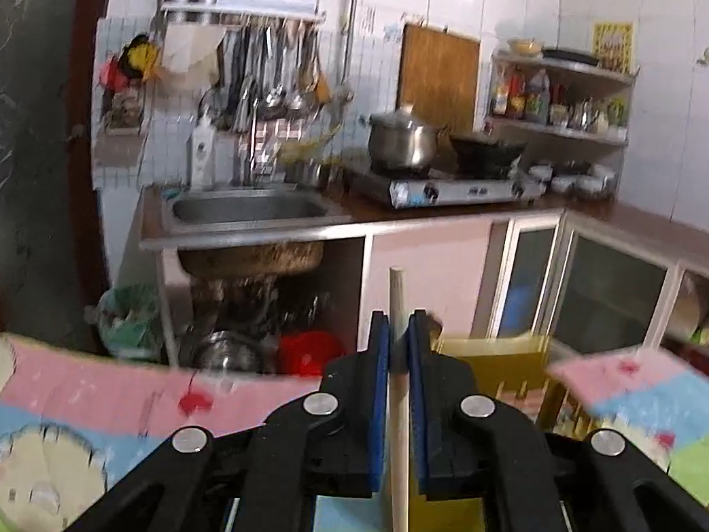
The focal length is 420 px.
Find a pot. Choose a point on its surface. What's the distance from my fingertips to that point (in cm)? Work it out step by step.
Where the fingertips would meet: pixel (396, 330), depth ≈ 13.1 cm
Pot: pixel (403, 142), depth ≈ 136.9 cm
Ahead = object depth - fingertip depth = 136.9 - 13.1 = 123.8 cm
Right of the fingertips ≈ 1.9 cm
Down from the fingertips ≈ -29.3 cm
Straight-line distance = sqrt(ahead^2 + right^2 + down^2) = sqrt(123.8^2 + 1.9^2 + (-29.3)^2) = 127.2 cm
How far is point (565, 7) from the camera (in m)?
2.11
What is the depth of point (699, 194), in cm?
159.6
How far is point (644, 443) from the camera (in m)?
0.38
